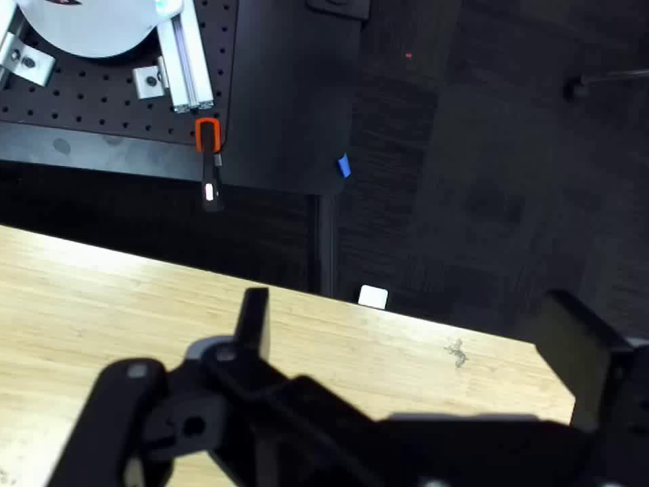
Operator: From where this photo was taken, how far away is the spot at pixel x=120, y=434? Report lengths in cm.
Robot: 9 centimeters
Operator: How far away does the spot at pixel x=353, y=176 sit from the point where this was shot? Report lengths in cm.
Robot: 142 centimeters
Operator: From where this photo was taken, how far away is the spot at pixel x=641, y=51? Report lengths in cm.
Robot: 160 centimeters
Operator: Where along the depth axis is the spot at pixel x=620, y=237, counting from the camera? Report lengths in cm.
Robot: 163 centimeters
Operator: Who is nearer to the camera, the spot at pixel x=404, y=427 or the spot at pixel x=322, y=316?
Robot: the spot at pixel x=404, y=427
Operator: Compute the depth of the spot at pixel x=474, y=257 in camera coordinates. Report lengths in cm.
Robot: 152 centimeters
Operator: Judging from the image, how far is the spot at pixel x=474, y=257 from the spot at pixel x=641, y=51? Report lengths in cm.
Robot: 86 centimeters
